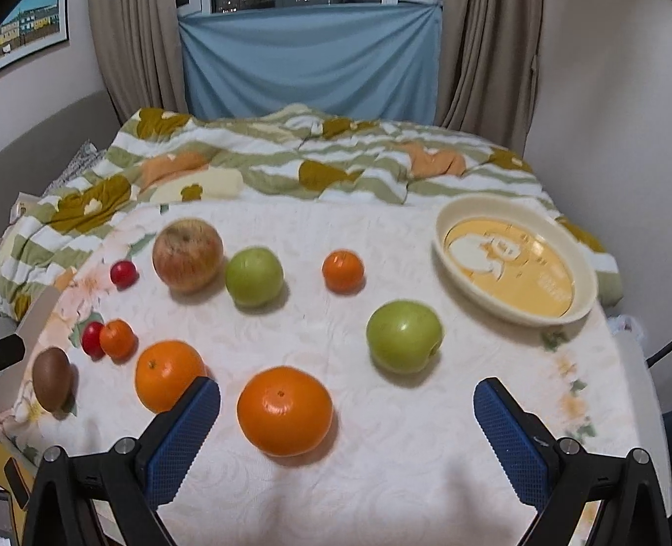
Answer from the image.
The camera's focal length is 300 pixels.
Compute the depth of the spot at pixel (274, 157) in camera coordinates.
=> 85.3 centimeters
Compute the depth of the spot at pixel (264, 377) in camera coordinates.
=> 17.2 centimeters
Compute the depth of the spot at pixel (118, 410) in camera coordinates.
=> 18.8 centimeters
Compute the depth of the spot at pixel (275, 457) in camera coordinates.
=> 17.2 centimeters
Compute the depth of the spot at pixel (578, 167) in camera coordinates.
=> 76.1 centimeters
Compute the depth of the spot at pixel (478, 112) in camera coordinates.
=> 118.6 centimeters
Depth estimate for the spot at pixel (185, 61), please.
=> 118.2 centimeters
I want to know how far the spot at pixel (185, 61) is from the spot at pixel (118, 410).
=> 172.6 centimeters
